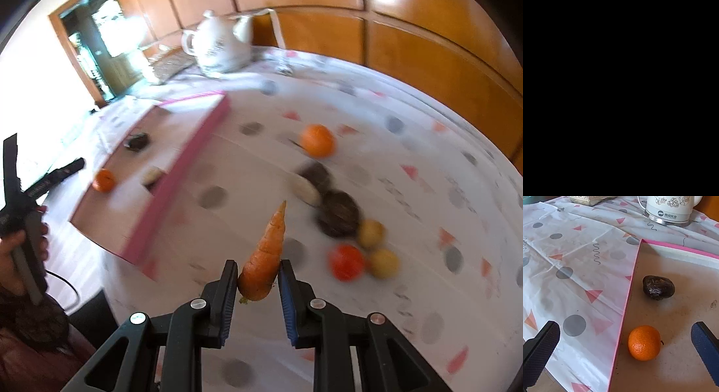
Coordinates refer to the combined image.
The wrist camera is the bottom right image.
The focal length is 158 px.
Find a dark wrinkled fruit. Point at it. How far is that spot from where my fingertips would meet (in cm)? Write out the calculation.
Where the fingertips would meet: at (624, 316), depth ≈ 13.1 cm
Dark wrinkled fruit: at (658, 287), depth ≈ 20.7 cm
Forward = object depth - fingertip depth = 20.7 - 13.1 = 7.6 cm
Right of the fingertips ≈ 4.5 cm
Down from the fingertips ≈ -1.9 cm
Distance = √(forward² + right² + down²) = √(7.6² + 4.5² + (-1.9)²) = 9.0 cm
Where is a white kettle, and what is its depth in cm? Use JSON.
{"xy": [671, 198], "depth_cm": 38.9}
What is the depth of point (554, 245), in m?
0.313
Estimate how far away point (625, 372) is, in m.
0.148
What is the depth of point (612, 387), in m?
0.134
